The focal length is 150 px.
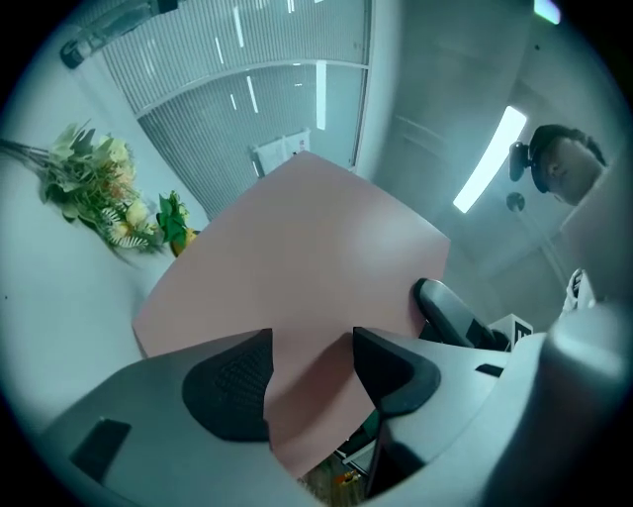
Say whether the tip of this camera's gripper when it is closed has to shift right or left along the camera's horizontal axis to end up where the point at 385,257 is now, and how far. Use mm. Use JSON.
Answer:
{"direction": "right", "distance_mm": 47}

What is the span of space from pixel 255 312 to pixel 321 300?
4.6cm

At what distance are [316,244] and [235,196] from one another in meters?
1.270

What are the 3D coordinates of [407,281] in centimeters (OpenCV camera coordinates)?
(7.4, 2.1, 10.7)

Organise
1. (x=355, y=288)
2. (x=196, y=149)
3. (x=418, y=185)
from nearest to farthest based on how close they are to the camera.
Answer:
(x=355, y=288), (x=196, y=149), (x=418, y=185)

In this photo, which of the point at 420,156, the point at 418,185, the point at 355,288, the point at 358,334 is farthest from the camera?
the point at 418,185

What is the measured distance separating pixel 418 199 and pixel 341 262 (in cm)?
262.6

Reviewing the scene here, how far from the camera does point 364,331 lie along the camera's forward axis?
0.079 metres

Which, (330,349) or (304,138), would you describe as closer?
(330,349)

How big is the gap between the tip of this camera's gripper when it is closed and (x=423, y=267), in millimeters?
95

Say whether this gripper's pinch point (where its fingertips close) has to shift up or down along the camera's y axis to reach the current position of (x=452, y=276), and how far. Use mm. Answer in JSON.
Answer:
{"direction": "down", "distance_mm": 316}

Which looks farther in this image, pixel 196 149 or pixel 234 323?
pixel 196 149

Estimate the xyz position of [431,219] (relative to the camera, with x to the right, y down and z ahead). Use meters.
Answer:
(1.875, -0.586, 2.005)

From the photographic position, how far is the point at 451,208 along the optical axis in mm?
1603

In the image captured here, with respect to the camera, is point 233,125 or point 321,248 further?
point 233,125

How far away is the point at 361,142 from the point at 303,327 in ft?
6.374

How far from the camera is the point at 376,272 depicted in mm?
108

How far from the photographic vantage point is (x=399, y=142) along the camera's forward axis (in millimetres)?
1605

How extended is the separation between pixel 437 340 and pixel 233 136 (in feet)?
4.091

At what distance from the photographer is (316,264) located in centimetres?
10.6

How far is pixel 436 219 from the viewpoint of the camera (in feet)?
6.313

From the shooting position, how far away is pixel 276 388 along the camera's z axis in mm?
74

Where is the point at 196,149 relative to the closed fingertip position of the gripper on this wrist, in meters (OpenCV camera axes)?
(-0.734, -0.709, 0.542)

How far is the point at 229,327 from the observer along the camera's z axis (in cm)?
8.9

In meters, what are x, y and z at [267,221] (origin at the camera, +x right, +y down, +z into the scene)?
(-0.037, -0.027, 0.112)

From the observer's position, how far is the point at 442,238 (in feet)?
0.396

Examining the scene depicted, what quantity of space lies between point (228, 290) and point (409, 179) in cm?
259.8
